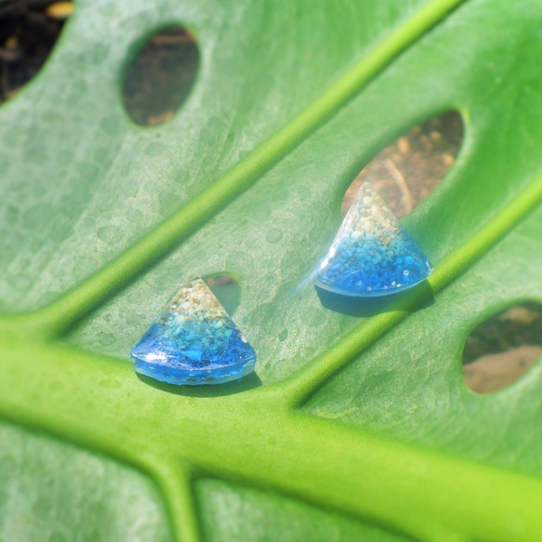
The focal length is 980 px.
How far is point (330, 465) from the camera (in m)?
0.132
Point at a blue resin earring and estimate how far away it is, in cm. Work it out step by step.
Location: (193, 341)
Opposite edges: (138, 342), (247, 342)
Size in pixels = 247 − 138 = 109 px
Actual size ≈ 1.5 cm
Depth = focal length × actual size ÷ size in pixels = 980 × 1.5 ÷ 109 = 13.5 cm
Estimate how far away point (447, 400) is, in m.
0.135
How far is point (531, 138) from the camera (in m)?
0.140
